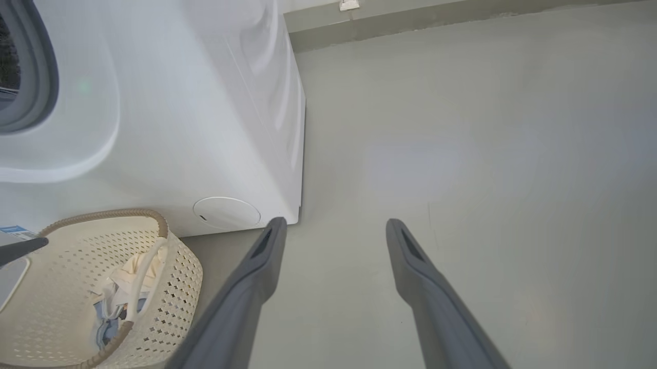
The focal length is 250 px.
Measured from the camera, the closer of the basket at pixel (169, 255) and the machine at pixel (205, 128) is the machine.
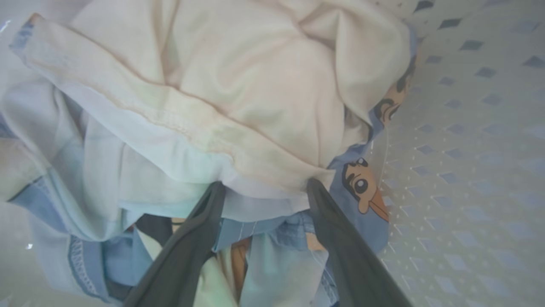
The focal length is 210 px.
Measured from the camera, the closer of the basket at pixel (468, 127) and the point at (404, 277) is the basket at pixel (468, 127).
